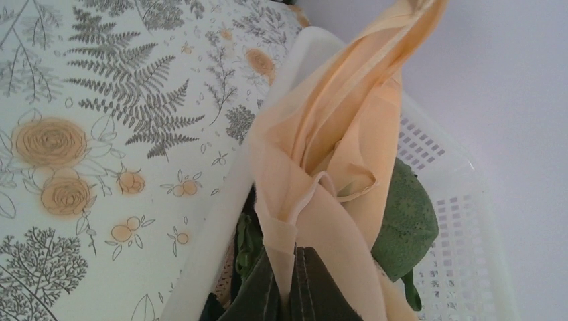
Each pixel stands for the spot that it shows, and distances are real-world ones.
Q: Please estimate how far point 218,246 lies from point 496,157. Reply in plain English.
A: Straight line: 34 cm.
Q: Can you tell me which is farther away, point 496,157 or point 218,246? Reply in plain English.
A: Point 496,157, I'd say.
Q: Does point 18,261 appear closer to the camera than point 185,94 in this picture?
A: yes
